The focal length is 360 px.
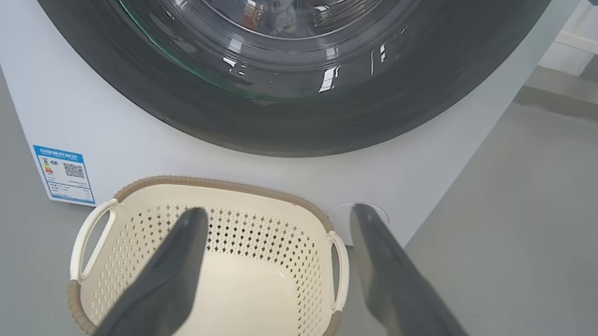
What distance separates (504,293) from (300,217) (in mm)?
398

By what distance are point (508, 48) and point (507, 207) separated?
1.942 feet

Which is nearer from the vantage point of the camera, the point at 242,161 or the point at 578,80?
the point at 242,161

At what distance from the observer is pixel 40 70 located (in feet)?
1.22

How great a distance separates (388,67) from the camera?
1.155ft

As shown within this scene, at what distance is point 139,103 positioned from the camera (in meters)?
0.37

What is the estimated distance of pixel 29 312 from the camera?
0.43 m

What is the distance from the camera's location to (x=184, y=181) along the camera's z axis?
46.7cm

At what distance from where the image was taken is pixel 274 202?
1.609 ft

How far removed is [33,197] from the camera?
54.7 cm

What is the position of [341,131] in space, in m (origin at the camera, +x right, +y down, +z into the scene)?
(0.046, -0.038, 0.387)

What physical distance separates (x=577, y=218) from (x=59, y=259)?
103.4 centimetres

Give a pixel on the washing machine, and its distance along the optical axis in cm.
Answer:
(39, 103), 40.5 cm

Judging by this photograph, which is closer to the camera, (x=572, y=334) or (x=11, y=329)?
(x=11, y=329)

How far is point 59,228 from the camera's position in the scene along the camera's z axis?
0.52 metres

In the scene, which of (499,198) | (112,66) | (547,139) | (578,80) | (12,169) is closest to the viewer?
(112,66)

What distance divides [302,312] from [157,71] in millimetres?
353

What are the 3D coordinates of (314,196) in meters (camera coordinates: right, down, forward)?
(0.022, 0.041, 0.511)
